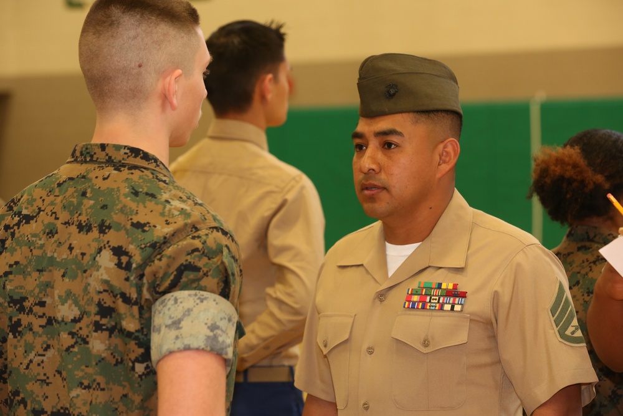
depth reading for the khaki uniform shirt at (261,233) (m) ... 2.74
which nearer the shirt pocket at (430,360) or the sleeve cuff at (193,325) ... sleeve cuff
range to pixel (445,310) (m) ... 2.03
sensor-to-uniform collar at (425,254) distance (m) ... 2.12
camera depth of the olive green garrison cap (m) ... 2.15
measured depth of pixel (518,355) (m) ... 1.95
